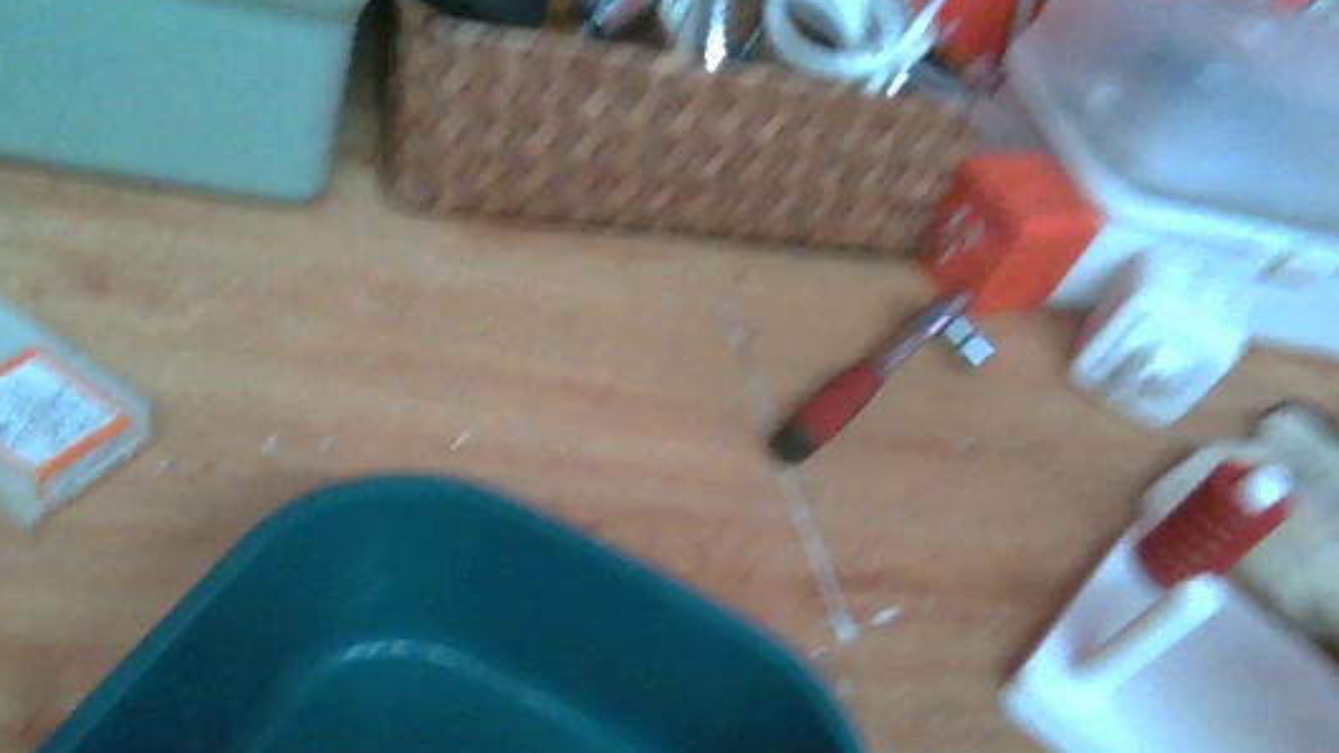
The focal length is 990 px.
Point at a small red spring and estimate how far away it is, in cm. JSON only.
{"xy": [1231, 514], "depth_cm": 35.0}
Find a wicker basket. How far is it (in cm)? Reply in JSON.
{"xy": [534, 125], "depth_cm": 39.5}
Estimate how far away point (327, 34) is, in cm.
33.6
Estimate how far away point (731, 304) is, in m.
0.45
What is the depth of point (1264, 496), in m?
0.35
